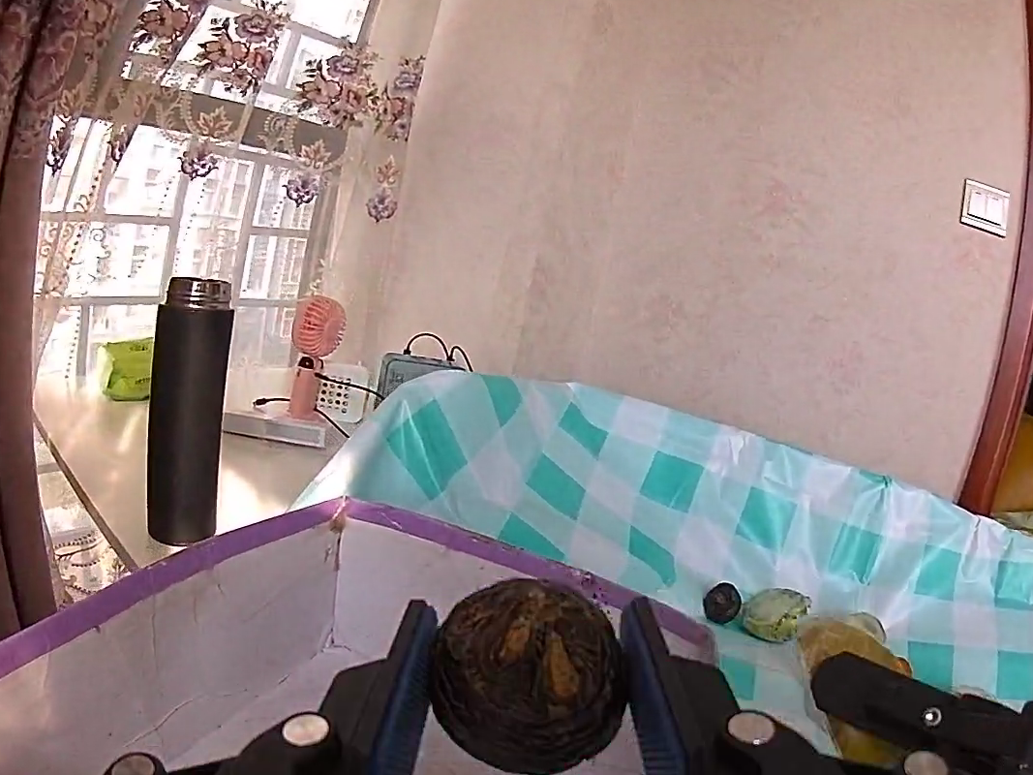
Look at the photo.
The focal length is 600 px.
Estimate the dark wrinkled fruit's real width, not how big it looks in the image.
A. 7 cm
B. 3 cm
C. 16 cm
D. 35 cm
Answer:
B
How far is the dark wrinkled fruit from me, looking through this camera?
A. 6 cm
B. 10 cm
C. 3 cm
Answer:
B
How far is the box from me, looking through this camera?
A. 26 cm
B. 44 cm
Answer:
A
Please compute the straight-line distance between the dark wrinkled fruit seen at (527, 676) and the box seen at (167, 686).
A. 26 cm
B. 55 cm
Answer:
A
